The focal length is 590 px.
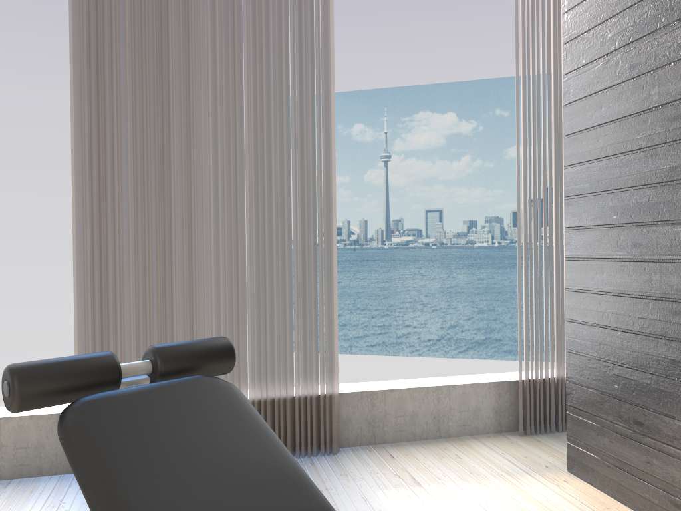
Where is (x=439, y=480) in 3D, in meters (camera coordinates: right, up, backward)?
(0.40, -0.91, -2.38)

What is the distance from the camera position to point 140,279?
8.22 feet

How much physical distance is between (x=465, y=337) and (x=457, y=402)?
29.2 metres

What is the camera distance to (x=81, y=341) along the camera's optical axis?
2449 millimetres

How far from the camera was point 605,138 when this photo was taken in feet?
7.19

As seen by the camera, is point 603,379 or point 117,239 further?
point 117,239

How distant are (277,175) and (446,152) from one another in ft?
98.0

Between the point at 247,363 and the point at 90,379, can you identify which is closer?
the point at 90,379

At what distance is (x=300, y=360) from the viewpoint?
2654mm

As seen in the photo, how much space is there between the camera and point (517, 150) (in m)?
2.90

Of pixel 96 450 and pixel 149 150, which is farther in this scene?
pixel 149 150

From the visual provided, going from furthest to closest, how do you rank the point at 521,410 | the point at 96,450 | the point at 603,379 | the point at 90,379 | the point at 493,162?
1. the point at 493,162
2. the point at 521,410
3. the point at 603,379
4. the point at 90,379
5. the point at 96,450

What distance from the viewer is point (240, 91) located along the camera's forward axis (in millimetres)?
2602

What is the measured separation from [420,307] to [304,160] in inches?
1173

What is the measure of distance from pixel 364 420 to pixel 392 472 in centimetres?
37

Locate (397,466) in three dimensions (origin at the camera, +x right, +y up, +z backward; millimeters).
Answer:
(245, -907, -2541)

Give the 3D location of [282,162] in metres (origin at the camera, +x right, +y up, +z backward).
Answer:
(-0.26, 0.42, -2.63)

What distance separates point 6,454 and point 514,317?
1184 inches

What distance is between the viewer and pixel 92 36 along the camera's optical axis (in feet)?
8.06

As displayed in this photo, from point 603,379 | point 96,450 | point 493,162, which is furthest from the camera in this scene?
point 493,162

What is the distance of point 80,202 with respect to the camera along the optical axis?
96.6 inches

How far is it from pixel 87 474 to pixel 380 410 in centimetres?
207

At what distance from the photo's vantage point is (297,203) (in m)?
2.69
